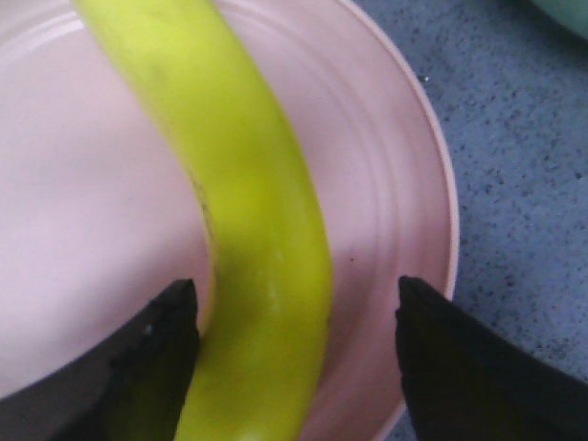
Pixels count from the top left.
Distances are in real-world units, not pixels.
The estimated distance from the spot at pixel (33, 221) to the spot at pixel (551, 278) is 18.6 cm.
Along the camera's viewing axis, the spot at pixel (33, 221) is 15.8 cm out.
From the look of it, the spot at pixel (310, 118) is 17.4 cm from the camera.
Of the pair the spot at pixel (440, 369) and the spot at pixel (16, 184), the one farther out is the spot at pixel (16, 184).
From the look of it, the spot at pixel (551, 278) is 18.1 cm from the camera.
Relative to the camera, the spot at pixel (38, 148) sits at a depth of 16.2 cm.
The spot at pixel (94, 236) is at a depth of 15.9 cm.
